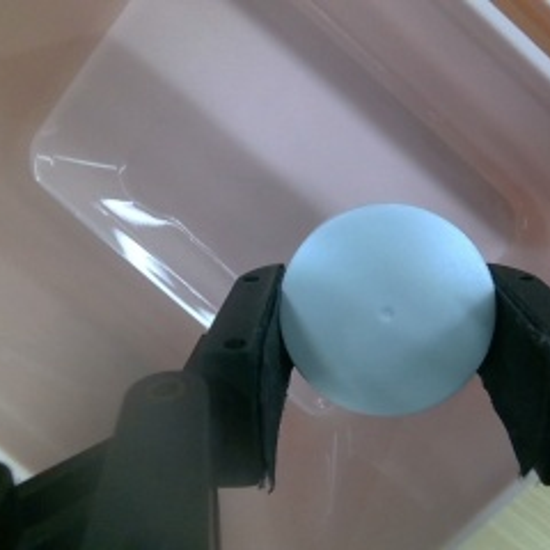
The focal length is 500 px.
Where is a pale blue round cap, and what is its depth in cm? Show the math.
Position in the image: (388, 287)
Edges: (283, 309), (493, 309)
Span in pixels = 493 - 283 = 210 px
True span ~ 3.9 cm
Depth = focal length * true span / span in pixels = 500 * 3.9 / 210 = 9.3 cm
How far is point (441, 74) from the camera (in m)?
0.214
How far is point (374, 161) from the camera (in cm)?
23.0
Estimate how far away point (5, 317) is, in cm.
16.8
